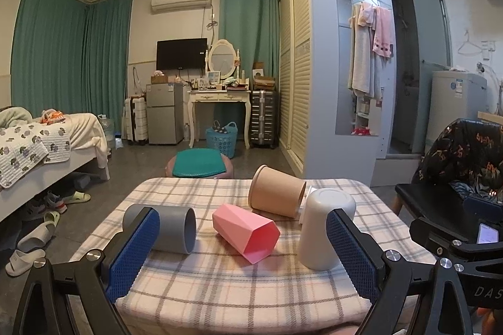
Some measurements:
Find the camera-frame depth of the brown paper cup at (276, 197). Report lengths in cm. I'd estimate 37.5 centimeters.
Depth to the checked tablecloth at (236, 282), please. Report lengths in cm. Roughly 24.7 centimeters.
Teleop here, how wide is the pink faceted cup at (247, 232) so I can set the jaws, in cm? 5.9 centimeters wide.
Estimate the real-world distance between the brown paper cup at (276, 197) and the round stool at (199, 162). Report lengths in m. Straight line: 0.499 meters.
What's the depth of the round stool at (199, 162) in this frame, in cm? About 82.0 centimeters from the camera.
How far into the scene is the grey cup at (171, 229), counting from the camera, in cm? It's roughly 27.0 centimeters from the lens.
